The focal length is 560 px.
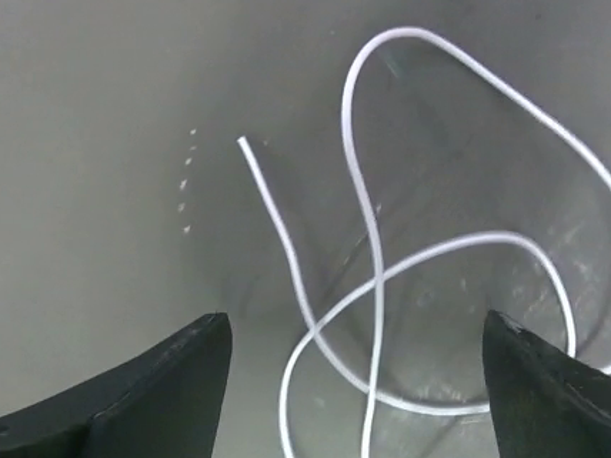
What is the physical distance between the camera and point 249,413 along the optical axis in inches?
6.48

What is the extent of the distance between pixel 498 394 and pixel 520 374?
20 mm

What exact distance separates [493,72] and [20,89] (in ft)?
0.393

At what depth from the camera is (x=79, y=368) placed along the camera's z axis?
16.9 cm

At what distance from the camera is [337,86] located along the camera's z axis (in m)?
0.138

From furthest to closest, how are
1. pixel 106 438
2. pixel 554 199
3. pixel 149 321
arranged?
pixel 149 321 → pixel 554 199 → pixel 106 438

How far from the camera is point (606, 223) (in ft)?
0.446

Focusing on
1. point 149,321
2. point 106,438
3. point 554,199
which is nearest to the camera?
point 106,438

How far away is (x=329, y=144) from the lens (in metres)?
0.142

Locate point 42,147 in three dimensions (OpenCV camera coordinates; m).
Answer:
(-0.070, -0.021, 0.154)

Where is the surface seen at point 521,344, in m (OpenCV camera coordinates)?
(0.045, 0.024, 0.112)

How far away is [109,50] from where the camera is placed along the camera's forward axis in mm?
145

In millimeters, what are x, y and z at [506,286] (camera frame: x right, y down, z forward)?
(53, 15, 144)

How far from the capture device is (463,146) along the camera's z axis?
137 mm

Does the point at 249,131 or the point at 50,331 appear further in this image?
the point at 50,331

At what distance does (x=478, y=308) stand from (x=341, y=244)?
1.61 inches

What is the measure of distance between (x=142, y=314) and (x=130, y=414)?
7.6cm

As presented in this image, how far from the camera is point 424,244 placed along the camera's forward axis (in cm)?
14.4

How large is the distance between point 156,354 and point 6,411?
95mm

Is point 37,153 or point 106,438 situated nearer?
point 106,438

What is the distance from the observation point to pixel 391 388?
156 mm

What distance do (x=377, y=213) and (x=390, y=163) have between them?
13mm
